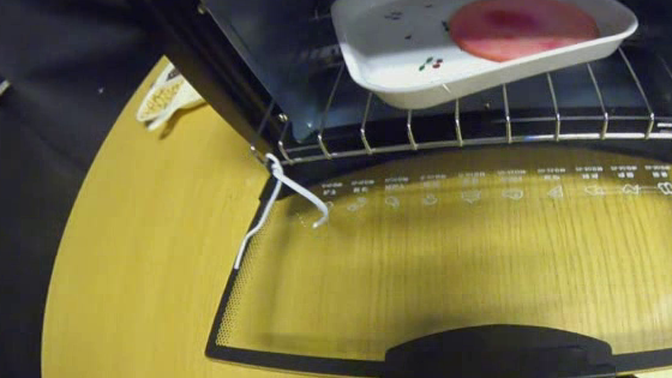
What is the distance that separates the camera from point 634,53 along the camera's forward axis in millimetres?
189

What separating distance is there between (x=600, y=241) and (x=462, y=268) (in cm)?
7.6

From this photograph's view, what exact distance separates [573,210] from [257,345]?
0.204 meters

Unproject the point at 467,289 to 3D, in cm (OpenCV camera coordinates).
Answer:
(6.5, 5.8, 18.4)

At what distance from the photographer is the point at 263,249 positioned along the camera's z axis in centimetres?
25.1

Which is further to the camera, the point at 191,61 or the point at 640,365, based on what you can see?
the point at 191,61

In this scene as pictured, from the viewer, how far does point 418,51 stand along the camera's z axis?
185mm

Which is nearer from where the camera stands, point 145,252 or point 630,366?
point 630,366

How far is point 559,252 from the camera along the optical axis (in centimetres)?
17.3

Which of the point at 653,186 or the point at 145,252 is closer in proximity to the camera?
the point at 653,186

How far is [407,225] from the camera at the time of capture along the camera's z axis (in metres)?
0.216

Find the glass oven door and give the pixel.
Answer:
(498, 257)

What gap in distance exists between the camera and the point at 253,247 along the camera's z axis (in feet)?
0.834

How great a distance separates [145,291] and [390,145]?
0.797 feet

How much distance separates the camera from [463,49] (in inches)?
6.84

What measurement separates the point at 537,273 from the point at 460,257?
0.042 metres

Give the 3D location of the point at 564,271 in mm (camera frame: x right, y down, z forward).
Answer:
(112, 46, 167)

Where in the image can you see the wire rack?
(486, 123)

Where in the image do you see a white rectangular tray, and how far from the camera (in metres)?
(414, 52), 0.185 metres

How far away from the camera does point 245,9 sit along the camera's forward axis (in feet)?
0.611
